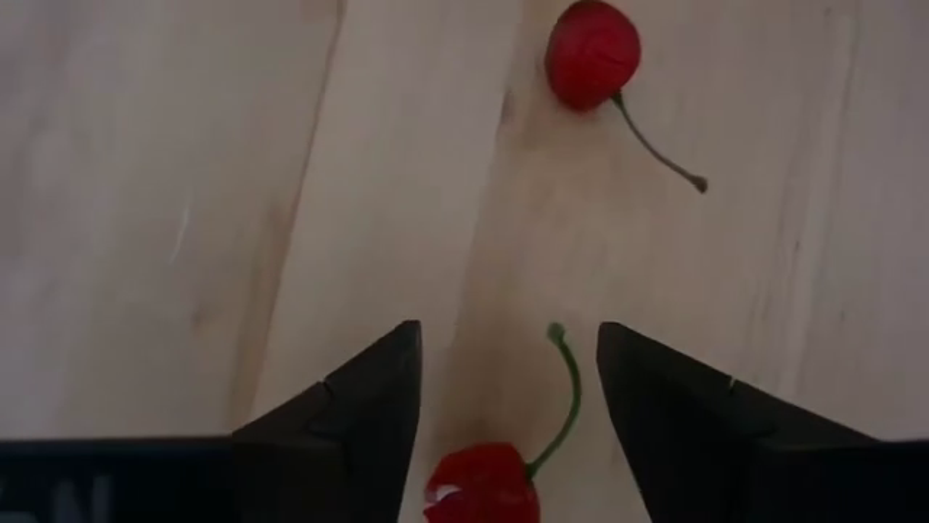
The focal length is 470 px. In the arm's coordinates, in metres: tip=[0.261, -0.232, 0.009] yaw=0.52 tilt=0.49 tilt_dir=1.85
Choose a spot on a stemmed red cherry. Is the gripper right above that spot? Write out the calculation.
Stemmed red cherry: at (479, 487)
Spot straight below the gripper: (500, 345)
Offset right in the picture ≈ -0.008 m
Offset up in the picture ≈ -0.031 m
Picture right, in the arm's axes = (cos(yaw), sin(yaw)) = (cos(0.52), sin(0.52)) = (0.868, 0.497)
Picture up, in the arm's axes = (-sin(yaw), cos(yaw)) = (-0.497, 0.868)
Move = offset right · picture right + offset up · picture up = -0.008 · (0.868, 0.497) + (-0.031) · (-0.497, 0.868) = (0.008, -0.031) m
Target = tip + move = (0.261, -0.232) + (0.008, -0.031) = (0.269, -0.263) m
Length of the move = √(0.008² + (-0.031)²) = 0.032 m
Lined up (within 0.02 m)? 0.032 ≥ 0.02, so no
